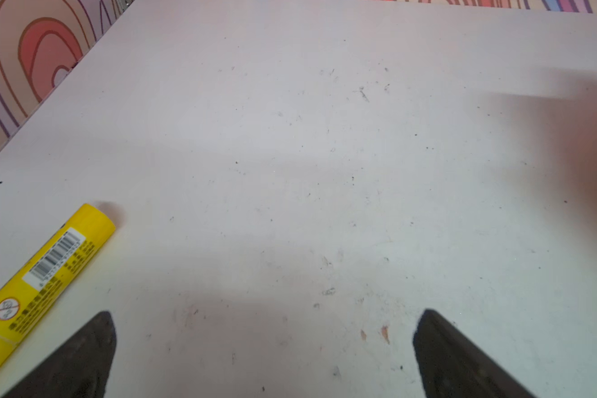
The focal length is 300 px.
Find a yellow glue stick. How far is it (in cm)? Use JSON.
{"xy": [24, 296], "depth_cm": 15.8}
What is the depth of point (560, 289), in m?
0.181
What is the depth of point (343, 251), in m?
0.197
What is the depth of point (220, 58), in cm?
33.9
